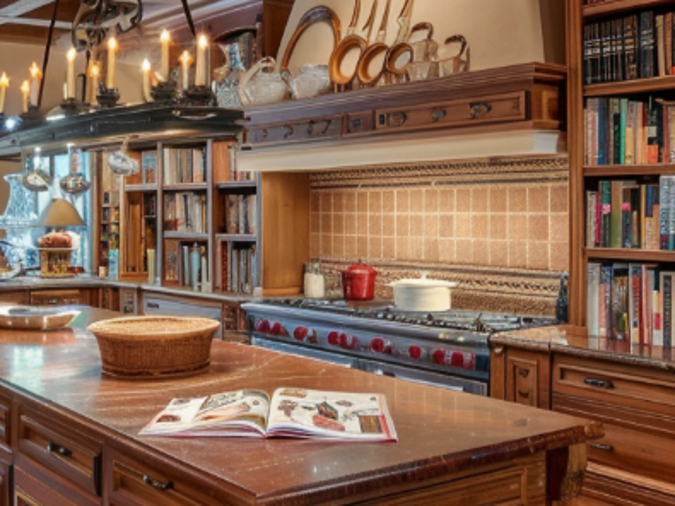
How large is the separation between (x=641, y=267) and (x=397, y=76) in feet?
5.09

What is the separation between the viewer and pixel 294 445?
2.00 m

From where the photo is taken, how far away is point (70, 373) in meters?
2.78

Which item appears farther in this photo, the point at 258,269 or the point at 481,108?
the point at 258,269

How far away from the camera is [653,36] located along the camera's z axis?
11.9 ft

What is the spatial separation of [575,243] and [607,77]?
653mm

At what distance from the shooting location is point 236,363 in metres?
3.05

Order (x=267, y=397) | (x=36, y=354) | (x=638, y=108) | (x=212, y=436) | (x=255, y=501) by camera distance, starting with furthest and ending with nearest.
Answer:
1. (x=638, y=108)
2. (x=36, y=354)
3. (x=267, y=397)
4. (x=212, y=436)
5. (x=255, y=501)

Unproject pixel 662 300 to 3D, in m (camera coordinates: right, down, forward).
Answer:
(1.20, 0.18, 3.62)

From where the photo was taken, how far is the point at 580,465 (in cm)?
223

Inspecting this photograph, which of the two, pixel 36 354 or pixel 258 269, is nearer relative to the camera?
pixel 36 354

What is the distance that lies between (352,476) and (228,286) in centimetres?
428

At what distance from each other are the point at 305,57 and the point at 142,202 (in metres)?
2.23

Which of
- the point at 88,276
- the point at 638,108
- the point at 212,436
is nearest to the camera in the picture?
the point at 212,436

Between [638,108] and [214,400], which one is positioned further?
[638,108]

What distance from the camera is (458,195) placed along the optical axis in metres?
4.88

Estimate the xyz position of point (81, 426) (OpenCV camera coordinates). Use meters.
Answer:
(-0.61, 0.41, 2.20)

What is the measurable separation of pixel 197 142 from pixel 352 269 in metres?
1.69

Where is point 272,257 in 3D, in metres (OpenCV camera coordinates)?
(-0.40, 0.03, 5.68)

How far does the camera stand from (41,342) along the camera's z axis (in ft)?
11.3

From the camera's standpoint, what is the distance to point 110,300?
7021mm

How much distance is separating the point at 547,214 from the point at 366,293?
1.10m

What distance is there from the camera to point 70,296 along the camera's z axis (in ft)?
23.1
